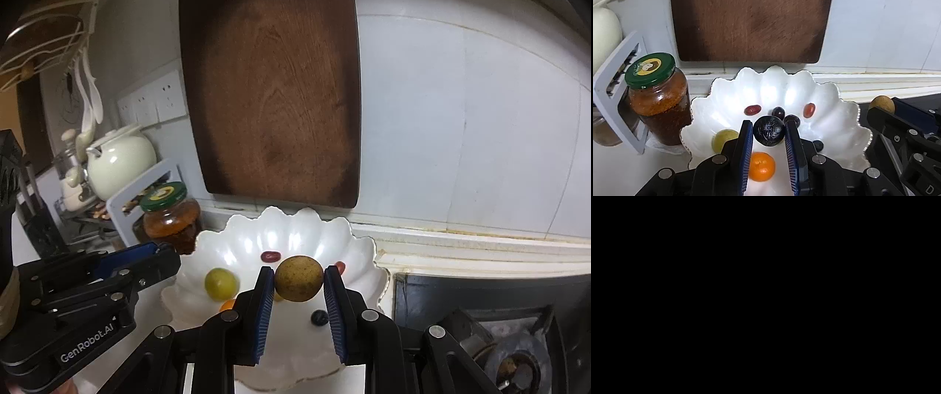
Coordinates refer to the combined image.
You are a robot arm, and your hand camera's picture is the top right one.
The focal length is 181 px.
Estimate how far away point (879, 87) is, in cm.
42.9
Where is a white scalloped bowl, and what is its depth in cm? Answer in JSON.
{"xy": [829, 91], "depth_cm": 33.2}
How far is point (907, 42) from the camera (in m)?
0.36
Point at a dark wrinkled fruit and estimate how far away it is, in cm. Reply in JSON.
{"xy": [768, 131], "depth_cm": 11.5}
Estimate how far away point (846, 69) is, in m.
0.40
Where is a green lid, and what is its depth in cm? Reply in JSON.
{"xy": [651, 71], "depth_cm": 20.9}
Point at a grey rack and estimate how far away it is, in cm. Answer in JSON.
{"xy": [615, 91], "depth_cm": 19.3}
